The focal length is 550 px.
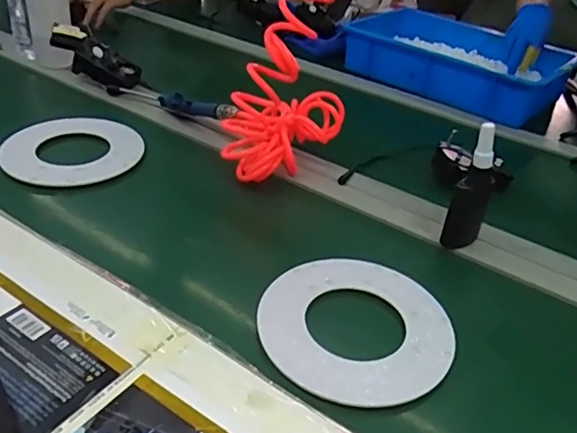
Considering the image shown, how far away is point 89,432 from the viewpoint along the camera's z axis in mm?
440

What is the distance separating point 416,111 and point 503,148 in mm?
179

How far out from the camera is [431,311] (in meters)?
0.58

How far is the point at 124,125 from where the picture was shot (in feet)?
2.82

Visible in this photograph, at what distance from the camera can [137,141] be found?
2.728 feet

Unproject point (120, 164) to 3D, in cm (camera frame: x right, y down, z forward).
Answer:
(-23.6, -7.3, 77.6)

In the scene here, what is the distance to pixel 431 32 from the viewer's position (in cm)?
128.5

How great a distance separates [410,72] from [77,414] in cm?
88.5

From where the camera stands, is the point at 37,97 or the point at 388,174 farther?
the point at 37,97

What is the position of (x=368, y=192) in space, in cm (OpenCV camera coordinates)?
(11.4, -3.3, 78.5)

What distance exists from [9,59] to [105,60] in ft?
0.82

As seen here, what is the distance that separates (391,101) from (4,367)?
85.4 centimetres

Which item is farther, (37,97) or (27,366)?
(37,97)

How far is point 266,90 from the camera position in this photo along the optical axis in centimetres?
76.0

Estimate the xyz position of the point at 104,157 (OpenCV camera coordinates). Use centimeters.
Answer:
(-26.5, -8.4, 79.6)

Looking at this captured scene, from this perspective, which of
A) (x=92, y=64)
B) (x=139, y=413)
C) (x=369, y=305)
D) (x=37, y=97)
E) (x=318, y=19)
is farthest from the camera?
(x=318, y=19)

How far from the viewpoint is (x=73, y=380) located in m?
0.48

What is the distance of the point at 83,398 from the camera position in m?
0.47

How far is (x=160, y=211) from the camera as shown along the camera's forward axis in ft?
2.48

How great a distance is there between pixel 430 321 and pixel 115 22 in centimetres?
115.5

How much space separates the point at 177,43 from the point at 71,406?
1.25m

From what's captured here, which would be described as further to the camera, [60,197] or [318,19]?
[318,19]

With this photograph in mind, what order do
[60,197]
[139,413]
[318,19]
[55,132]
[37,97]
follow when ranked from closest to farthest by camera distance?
[139,413] → [60,197] → [55,132] → [37,97] → [318,19]
